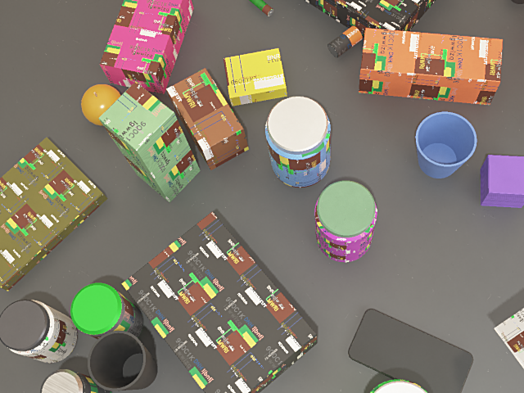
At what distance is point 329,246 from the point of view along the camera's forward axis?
3.137ft

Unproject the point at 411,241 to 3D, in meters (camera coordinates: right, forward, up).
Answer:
(0.213, 1.019, -0.065)

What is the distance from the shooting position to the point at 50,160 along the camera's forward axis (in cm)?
108.5

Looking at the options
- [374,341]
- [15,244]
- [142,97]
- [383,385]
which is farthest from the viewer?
[15,244]

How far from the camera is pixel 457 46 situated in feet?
3.399

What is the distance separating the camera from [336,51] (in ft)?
3.638

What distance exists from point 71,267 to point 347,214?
0.422m

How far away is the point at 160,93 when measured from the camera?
1.135 meters

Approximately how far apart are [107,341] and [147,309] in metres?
0.064

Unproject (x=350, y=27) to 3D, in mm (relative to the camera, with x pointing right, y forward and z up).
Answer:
(139, 1122, 265)

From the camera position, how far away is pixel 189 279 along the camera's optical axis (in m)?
0.942

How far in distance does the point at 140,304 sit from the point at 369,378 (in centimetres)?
32.2

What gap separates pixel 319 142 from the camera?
94.1 cm

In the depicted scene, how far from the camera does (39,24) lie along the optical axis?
1199 millimetres

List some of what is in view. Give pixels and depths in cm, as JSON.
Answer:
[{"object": "jar", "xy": [345, 220], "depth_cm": 90.2}]

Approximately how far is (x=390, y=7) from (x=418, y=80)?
13.2 centimetres

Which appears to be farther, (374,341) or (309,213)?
(309,213)

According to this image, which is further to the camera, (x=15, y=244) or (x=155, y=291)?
(x=15, y=244)
